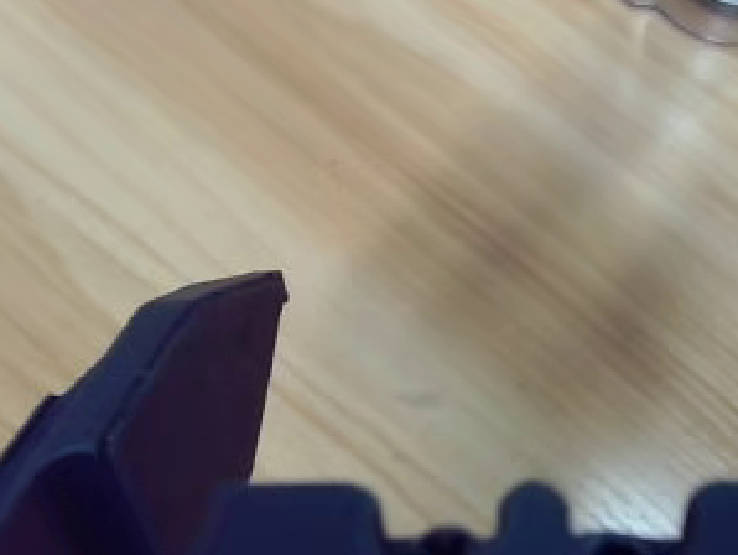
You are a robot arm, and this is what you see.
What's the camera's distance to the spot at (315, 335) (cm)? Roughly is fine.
26 cm.
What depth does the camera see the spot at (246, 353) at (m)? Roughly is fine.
0.11 m.
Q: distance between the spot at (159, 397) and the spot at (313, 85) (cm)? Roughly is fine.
21 cm.
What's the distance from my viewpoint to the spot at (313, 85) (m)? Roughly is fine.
0.28 m.
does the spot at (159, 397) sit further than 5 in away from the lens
Nope.
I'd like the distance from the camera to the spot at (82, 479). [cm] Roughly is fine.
8 cm.
